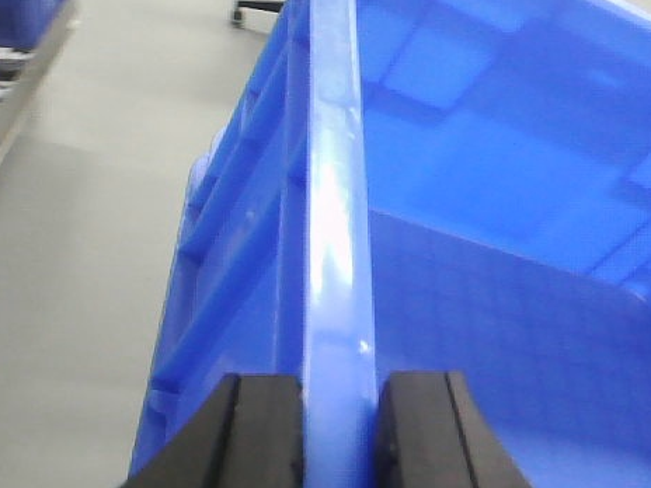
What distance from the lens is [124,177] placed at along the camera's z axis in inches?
59.47

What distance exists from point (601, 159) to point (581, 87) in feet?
0.161

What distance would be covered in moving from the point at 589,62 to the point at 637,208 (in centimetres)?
10.8

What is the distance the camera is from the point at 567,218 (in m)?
0.422

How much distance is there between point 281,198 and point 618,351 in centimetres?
25.1

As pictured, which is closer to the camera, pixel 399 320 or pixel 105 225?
pixel 399 320

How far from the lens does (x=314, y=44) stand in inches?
8.41

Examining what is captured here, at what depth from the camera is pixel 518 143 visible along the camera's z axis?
37.3 centimetres

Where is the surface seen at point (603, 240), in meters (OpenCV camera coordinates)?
(0.173, -0.002, 0.431)

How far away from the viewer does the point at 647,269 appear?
0.433 m

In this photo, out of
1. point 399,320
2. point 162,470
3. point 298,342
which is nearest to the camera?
point 162,470

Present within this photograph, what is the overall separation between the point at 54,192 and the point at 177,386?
1229 mm

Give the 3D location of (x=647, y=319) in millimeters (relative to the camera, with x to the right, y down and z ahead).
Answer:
(198, 46, 429)

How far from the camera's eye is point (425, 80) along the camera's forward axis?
0.346 m

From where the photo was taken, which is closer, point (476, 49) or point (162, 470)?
point (162, 470)

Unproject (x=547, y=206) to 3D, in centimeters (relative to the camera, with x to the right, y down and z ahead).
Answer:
(13.3, -2.2, 41.2)

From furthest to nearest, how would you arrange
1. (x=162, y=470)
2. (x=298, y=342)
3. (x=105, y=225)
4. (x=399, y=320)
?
(x=105, y=225)
(x=399, y=320)
(x=298, y=342)
(x=162, y=470)

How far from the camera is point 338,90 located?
20.1cm

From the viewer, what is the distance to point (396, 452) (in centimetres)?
9.6

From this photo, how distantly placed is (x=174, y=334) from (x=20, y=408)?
35.91 inches

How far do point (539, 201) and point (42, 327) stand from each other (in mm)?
992

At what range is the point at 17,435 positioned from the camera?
1.075m
